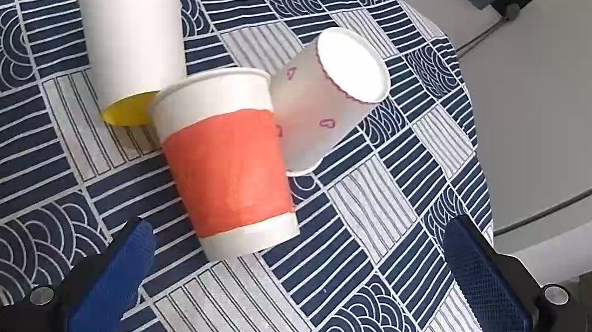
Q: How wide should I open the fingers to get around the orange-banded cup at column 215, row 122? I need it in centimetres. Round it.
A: 6 centimeters.
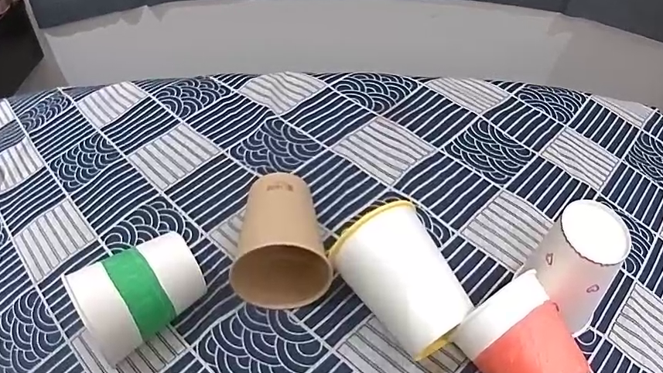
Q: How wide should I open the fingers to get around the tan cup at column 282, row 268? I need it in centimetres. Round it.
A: 6 centimeters.
